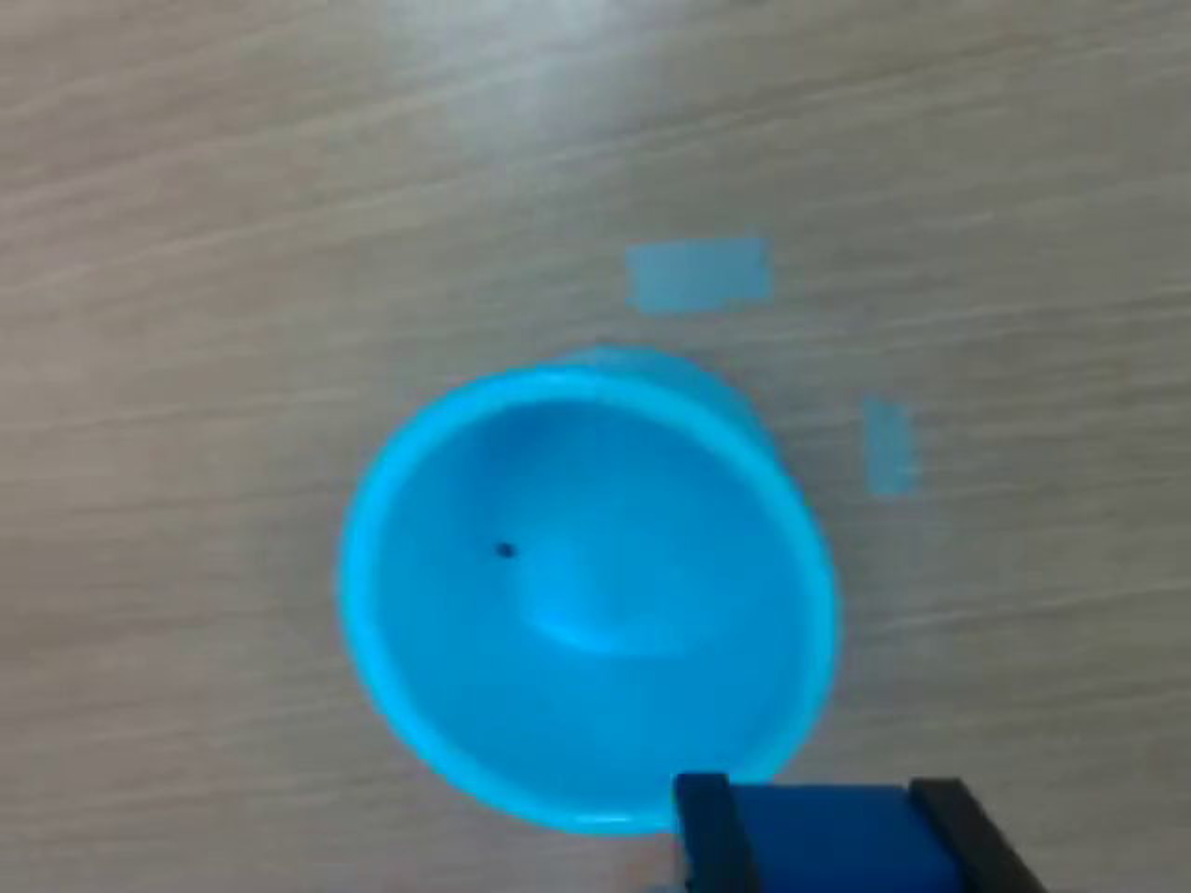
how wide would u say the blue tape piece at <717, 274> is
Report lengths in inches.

0.7

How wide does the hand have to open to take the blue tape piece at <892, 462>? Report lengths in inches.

0.4

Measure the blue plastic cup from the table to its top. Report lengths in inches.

3.0

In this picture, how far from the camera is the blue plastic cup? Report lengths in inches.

11.8

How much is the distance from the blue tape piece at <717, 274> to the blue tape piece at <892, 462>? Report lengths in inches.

2.5

